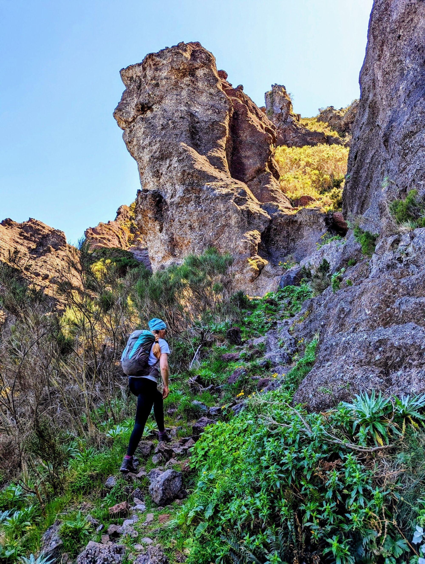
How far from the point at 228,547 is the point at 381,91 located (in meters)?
8.23

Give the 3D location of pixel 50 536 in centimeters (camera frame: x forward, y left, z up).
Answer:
(289, 135, -211)

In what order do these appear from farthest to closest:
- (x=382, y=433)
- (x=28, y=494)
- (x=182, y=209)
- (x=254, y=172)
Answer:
(x=254, y=172) > (x=182, y=209) > (x=28, y=494) > (x=382, y=433)

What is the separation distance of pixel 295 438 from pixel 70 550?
204 centimetres

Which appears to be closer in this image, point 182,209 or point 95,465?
point 95,465

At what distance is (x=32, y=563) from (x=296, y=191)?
24173mm

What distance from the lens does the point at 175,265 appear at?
15.1m

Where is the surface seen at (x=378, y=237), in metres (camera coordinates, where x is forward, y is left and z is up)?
(5.95, -2.85, 0.77)

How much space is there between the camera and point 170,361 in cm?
836

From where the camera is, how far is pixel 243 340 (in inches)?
341

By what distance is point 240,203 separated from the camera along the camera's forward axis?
1669 centimetres

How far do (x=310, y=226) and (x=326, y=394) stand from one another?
13887 millimetres

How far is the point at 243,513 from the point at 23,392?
379 cm

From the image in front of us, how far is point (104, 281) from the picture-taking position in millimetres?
7605

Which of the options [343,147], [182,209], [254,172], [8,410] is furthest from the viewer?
[343,147]

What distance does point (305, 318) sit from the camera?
284 inches

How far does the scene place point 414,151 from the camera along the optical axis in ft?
19.3

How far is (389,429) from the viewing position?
8.37 feet

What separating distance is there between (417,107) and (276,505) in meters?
6.54

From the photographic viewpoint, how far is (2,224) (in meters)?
13.6

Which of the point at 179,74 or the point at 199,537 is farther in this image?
the point at 179,74

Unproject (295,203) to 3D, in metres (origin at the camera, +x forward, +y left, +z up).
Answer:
(21.42, -5.12, 4.87)
